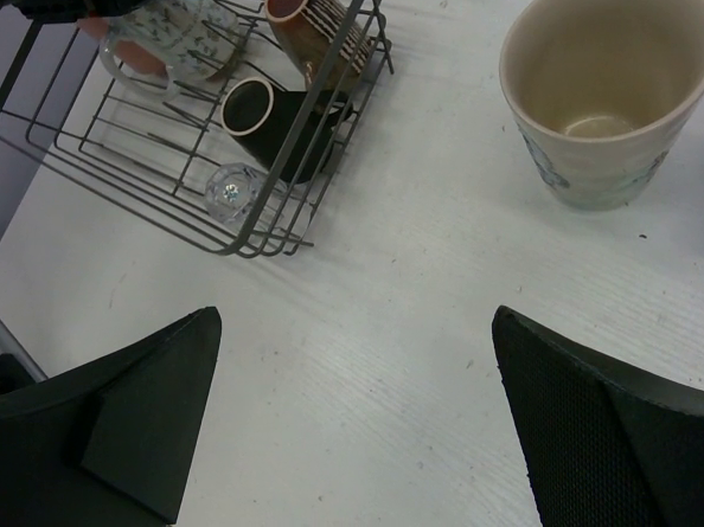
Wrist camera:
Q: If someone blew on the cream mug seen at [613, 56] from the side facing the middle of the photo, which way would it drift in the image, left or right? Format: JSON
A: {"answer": "right"}
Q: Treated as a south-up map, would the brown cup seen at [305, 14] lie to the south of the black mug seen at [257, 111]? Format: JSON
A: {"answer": "yes"}
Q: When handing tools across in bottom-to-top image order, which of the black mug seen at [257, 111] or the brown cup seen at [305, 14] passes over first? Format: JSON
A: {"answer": "the black mug"}
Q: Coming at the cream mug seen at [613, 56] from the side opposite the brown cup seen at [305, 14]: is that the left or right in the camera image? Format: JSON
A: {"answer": "right"}
